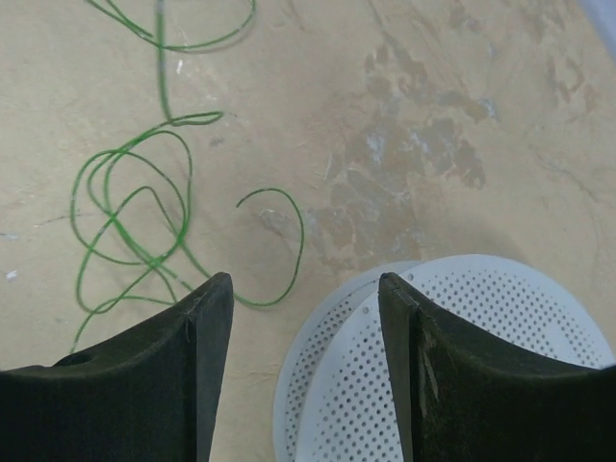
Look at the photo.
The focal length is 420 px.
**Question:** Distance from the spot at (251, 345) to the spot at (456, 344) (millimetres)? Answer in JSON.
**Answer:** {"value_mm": 190}

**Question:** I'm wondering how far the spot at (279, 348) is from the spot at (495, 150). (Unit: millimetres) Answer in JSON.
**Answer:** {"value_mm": 217}

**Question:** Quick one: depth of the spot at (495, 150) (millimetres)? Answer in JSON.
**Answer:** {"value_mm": 317}

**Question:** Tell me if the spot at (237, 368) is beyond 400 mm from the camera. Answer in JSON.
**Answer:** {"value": false}

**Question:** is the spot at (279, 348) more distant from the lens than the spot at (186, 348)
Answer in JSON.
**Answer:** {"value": true}

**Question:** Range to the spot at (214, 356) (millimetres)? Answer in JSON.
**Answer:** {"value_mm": 116}

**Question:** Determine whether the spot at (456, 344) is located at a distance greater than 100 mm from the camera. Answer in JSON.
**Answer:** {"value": false}

